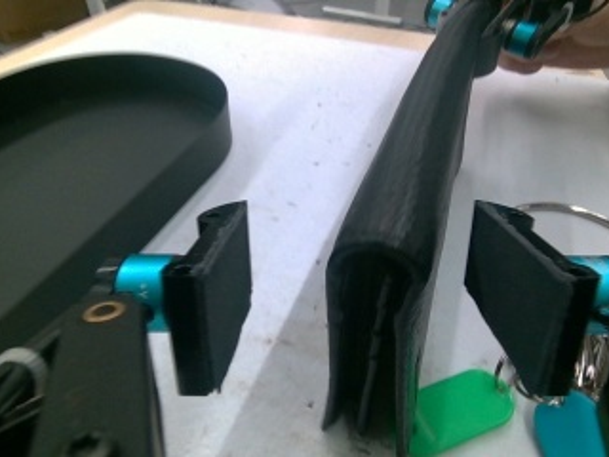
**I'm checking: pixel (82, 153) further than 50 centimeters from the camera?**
Nope

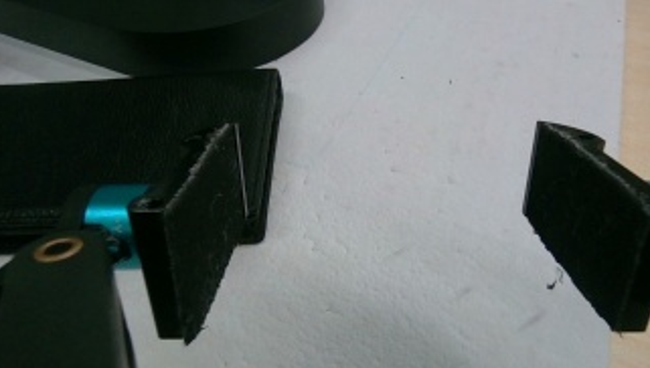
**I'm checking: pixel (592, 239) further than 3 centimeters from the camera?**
Yep

